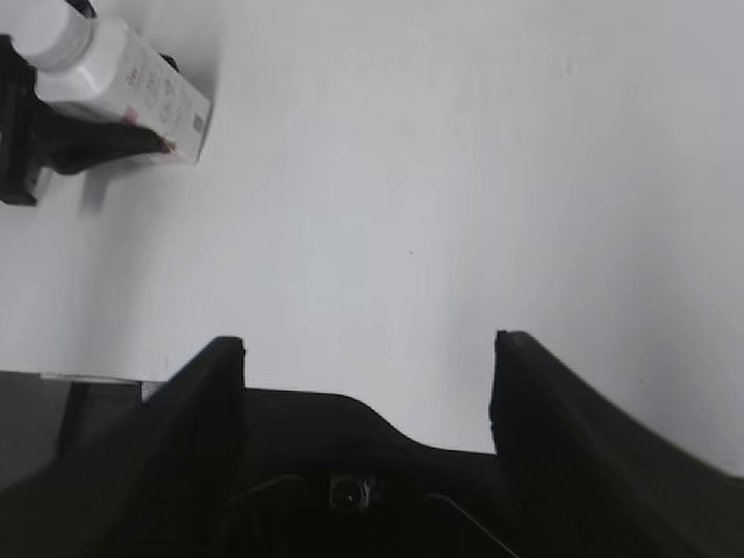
**if the hand moves 500 millimetres straight ahead, does it still fall short of the bottle located at (99, 72)
Answer yes or no.**
no

**how far is the cap located at (52, 34) in front of gripper along the direction its pointing
Use millimeters.**
approximately 239 millimetres

**left/right distance from the fingertips to the bottle located at (99, 72)
Use millimeters.**
149 millimetres left

**Before approaching the cap located at (52, 34), how far must I move horizontally and vertically to be lined up in millimeters?**
167 millimetres left, 55 millimetres up

**vertical distance from gripper axis to the bottle located at (99, 72) (gripper frame) in millimeters?**
34 millimetres up

